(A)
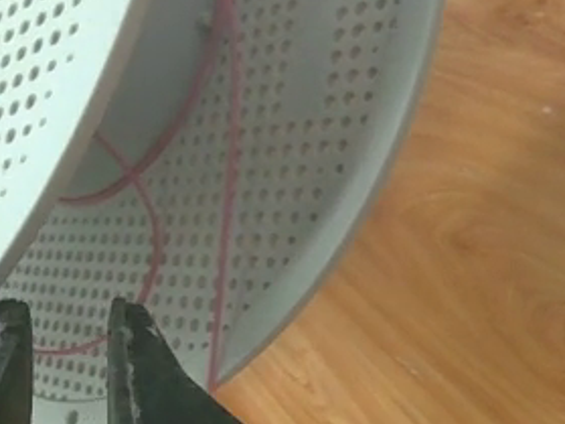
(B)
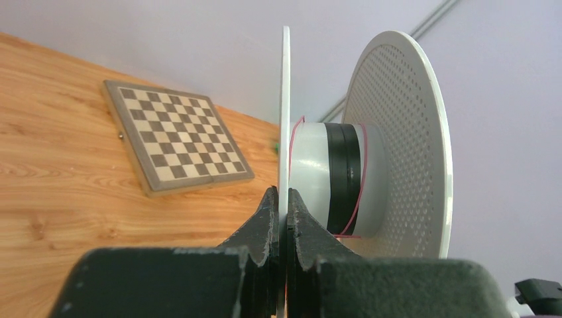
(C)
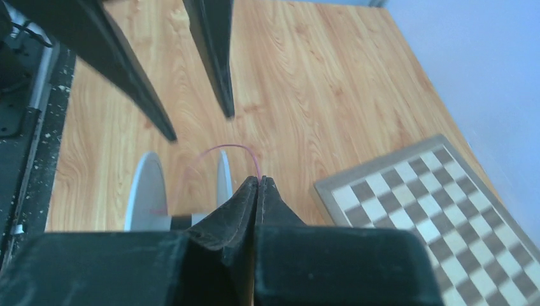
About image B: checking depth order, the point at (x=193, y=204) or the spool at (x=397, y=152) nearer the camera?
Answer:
the spool at (x=397, y=152)
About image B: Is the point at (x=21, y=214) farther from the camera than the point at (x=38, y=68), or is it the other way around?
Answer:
the point at (x=38, y=68)
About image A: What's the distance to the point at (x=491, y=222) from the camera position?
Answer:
38.2 cm
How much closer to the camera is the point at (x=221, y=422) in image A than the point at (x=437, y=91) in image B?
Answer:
2.8 cm
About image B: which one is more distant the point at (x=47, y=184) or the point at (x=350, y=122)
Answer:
the point at (x=47, y=184)
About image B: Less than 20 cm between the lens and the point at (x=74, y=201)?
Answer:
no
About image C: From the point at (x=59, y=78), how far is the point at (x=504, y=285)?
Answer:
74.1 cm
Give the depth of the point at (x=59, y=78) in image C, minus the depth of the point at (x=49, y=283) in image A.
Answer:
24.2 cm
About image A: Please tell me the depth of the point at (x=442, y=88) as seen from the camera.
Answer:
43.3 cm
